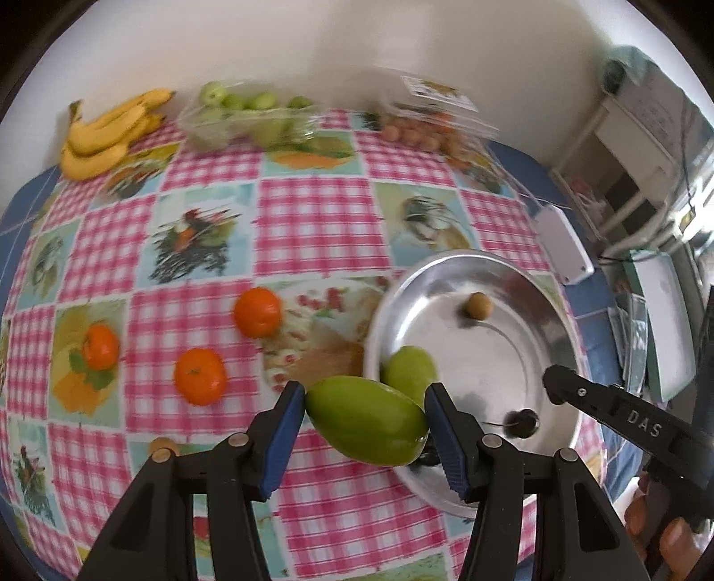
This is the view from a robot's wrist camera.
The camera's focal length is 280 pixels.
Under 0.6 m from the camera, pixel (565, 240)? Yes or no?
yes
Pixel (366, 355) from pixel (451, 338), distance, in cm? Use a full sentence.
Taking depth into account, pixel (366, 355) and pixel (451, 338) are 9.3 cm apart.
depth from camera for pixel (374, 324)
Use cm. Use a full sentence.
The distance from the camera to pixel (374, 324) is 18.7 cm.
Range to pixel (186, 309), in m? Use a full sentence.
Along the camera's viewing axis, pixel (186, 309) is 0.190 m out.
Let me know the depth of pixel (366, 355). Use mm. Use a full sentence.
Pixel (366, 355) has a depth from the camera of 177 mm.
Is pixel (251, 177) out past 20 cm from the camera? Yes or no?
yes
